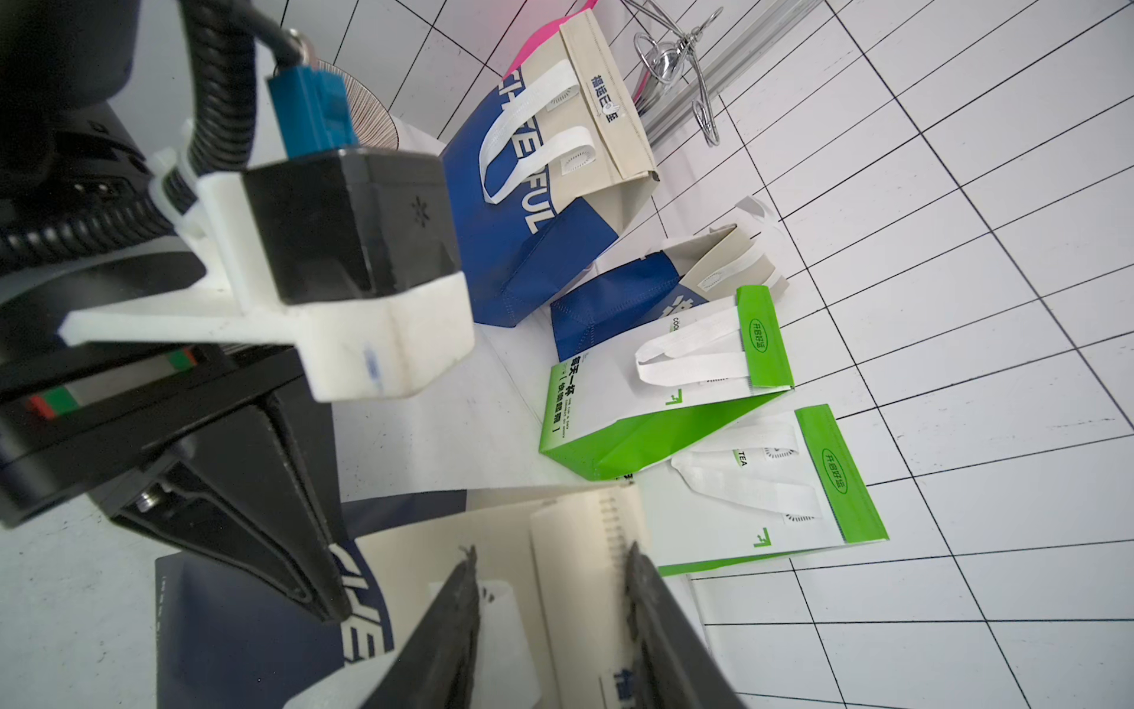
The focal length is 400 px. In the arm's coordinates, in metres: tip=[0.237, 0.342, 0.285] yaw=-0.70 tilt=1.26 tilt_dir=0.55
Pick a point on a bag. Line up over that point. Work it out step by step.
Bag: pixel (549, 158)
Where the gripper would land: (553, 580)
Offset right in the image: about 0.045 m
Offset up in the image: about 0.323 m
Image right, in the arm's axes = (cos(yaw), sin(yaw)) = (cos(-0.70), sin(-0.70)) = (0.765, -0.644)
Image up, in the arm's axes = (-sin(yaw), cos(yaw)) = (0.644, 0.765)
Move = offset right * image right + offset up * image up = 0.045 * (0.765, -0.644) + 0.323 * (0.644, 0.765) = (0.242, 0.218) m
Target = tip + move = (0.237, 0.342) + (0.242, 0.218) = (0.479, 0.560) m
Distance to move = sqrt(0.242^2 + 0.218^2) = 0.326 m
Already lined up (within 0.02 m)? 0.326 >= 0.02, so no
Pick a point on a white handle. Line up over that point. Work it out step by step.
White handle: pixel (557, 84)
Where the gripper would land: (553, 580)
Offset right in the image: about 0.029 m
Offset up in the image: about 0.394 m
Image right, in the arm's axes = (cos(yaw), sin(yaw)) = (cos(-0.70), sin(-0.70)) = (0.765, -0.644)
Image up, in the arm's axes = (-sin(yaw), cos(yaw)) = (0.644, 0.765)
Move = offset right * image right + offset up * image up = 0.029 * (0.765, -0.644) + 0.394 * (0.644, 0.765) = (0.276, 0.283) m
Target = tip + move = (0.237, 0.342) + (0.276, 0.283) = (0.513, 0.625) m
Distance to move = sqrt(0.276^2 + 0.283^2) = 0.395 m
Already lined up (within 0.02 m)? 0.395 >= 0.02, so no
